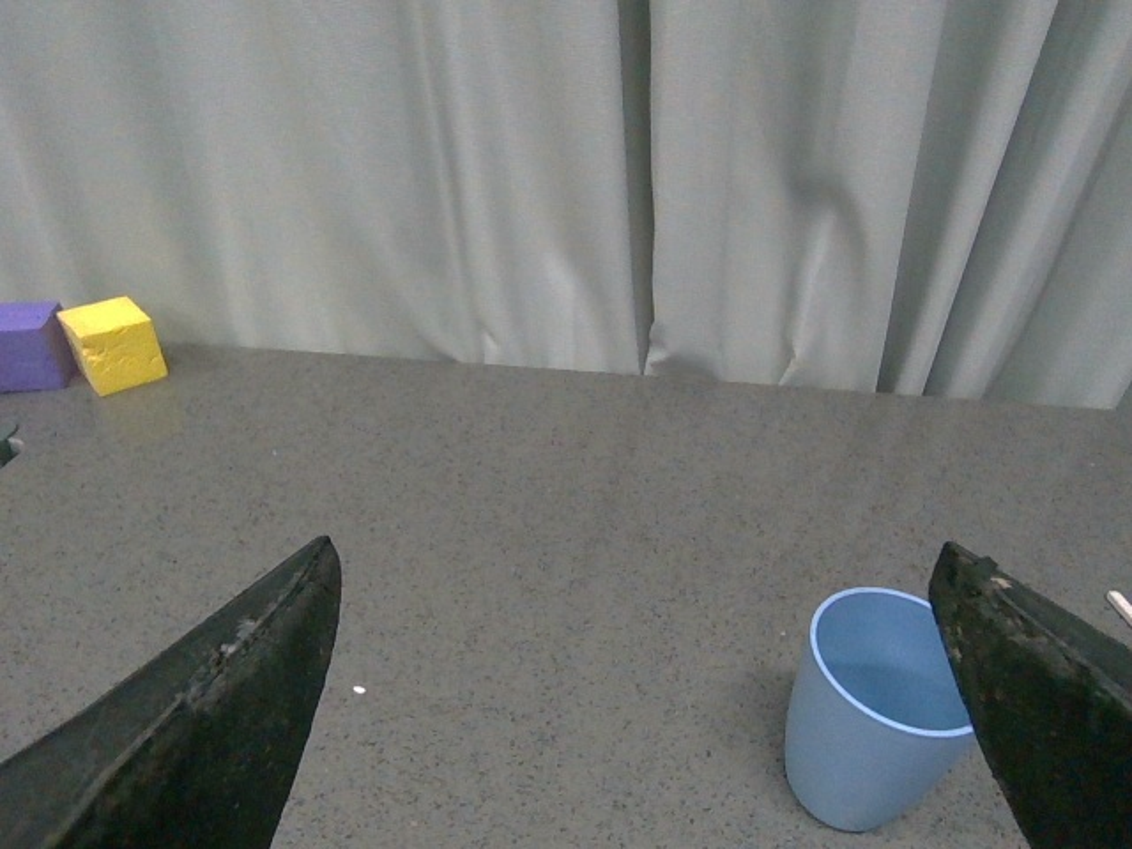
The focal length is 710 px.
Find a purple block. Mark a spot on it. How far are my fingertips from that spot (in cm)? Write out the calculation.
Where the fingertips would meet: at (627, 583), depth ≈ 10.2 cm
Purple block: at (30, 345), depth ≈ 60.5 cm
Ahead = object depth − fingertip depth = 60.5 − 10.2 = 50.3 cm
Right of the fingertips ≈ -47.1 cm
Down from the fingertips ≈ -9.8 cm
Straight-line distance = √(ahead² + right² + down²) = √(50.3² + (-47.1)² + (-9.8)²) = 69.6 cm
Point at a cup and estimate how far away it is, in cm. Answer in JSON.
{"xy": [876, 733], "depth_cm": 27.7}
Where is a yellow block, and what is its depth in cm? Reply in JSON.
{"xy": [115, 345], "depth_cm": 61.6}
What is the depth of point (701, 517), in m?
0.528
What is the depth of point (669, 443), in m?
0.614
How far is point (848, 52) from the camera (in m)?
0.539
